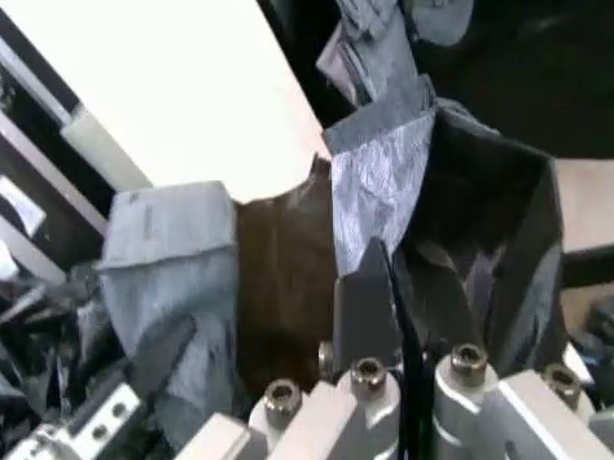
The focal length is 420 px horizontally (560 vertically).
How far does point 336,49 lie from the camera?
332mm

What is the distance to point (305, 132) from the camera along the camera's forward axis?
60.0cm

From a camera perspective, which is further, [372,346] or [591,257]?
[591,257]

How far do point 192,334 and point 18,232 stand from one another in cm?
102.0

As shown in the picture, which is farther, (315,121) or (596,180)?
(315,121)

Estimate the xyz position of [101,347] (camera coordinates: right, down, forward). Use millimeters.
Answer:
(-352, 153, 746)

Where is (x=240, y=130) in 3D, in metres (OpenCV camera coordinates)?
(-0.098, -0.111, 0.642)

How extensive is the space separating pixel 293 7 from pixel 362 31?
9.9 cm

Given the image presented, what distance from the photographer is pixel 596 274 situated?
1.757 feet

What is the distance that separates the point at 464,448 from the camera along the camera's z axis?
0.08 metres

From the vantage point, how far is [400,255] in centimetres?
12.1

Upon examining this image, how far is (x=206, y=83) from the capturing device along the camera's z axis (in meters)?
0.61

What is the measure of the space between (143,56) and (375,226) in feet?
1.92

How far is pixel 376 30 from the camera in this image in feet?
0.97

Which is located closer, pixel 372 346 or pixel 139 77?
pixel 372 346

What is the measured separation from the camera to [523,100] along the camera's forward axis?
36.1 cm

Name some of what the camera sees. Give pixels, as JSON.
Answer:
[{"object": "bag", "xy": [477, 213]}]

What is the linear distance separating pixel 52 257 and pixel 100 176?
0.21 m
